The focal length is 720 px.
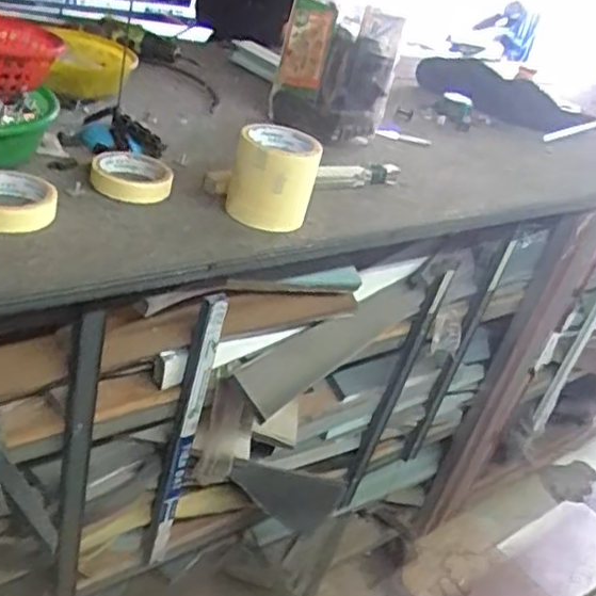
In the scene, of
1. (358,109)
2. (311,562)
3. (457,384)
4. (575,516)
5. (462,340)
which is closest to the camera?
(358,109)

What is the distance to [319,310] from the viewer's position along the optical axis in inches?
39.51

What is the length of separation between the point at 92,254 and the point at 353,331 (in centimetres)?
46.7

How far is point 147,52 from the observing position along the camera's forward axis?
1.167 metres

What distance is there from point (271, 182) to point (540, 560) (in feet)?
5.294

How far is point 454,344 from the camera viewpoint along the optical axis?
4.301 ft

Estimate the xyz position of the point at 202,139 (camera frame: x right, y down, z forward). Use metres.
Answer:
(-0.127, -0.211, 0.946)

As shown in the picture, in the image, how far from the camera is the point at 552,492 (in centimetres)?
223.9

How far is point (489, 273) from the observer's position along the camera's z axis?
1.315m

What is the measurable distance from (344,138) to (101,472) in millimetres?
608

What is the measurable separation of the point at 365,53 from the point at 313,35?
14.3cm

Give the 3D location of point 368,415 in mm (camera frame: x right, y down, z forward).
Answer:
(122, 204, 1268)

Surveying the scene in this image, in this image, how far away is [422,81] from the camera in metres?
1.524

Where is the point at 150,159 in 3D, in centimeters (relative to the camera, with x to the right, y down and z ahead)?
(-16.9, -15.9, 81.6)

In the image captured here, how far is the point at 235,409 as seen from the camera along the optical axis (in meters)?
0.977

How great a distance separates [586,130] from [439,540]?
3.478 feet

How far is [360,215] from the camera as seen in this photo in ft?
3.133

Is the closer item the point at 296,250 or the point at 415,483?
the point at 296,250

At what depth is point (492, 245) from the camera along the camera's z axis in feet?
4.074

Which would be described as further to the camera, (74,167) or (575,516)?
(575,516)

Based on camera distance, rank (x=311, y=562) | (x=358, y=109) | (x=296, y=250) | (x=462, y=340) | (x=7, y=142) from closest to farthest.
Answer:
(x=7, y=142)
(x=296, y=250)
(x=358, y=109)
(x=462, y=340)
(x=311, y=562)

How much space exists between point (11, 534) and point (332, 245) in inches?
21.64

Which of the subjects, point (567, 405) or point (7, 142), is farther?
point (567, 405)
